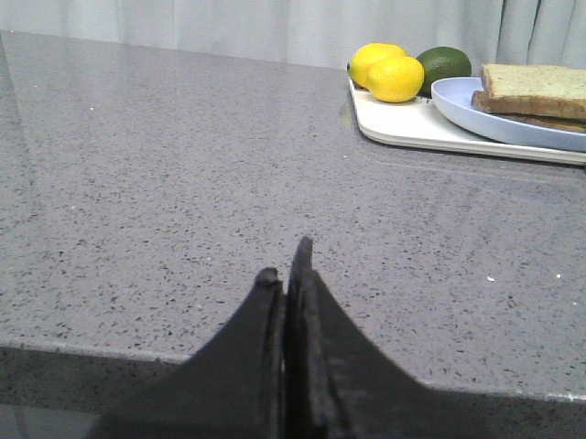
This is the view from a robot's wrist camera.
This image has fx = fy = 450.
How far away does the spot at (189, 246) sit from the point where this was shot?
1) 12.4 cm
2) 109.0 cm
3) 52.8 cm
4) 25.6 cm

4) 25.6 cm

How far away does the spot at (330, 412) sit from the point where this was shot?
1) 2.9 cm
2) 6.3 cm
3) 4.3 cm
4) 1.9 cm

2) 6.3 cm

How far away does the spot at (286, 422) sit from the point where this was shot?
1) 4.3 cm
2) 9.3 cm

2) 9.3 cm

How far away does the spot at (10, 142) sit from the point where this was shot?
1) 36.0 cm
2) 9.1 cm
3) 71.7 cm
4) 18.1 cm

1) 36.0 cm

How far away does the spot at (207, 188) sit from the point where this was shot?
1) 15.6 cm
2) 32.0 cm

2) 32.0 cm

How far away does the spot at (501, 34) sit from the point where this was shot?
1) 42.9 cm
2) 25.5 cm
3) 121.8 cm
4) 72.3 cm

4) 72.3 cm

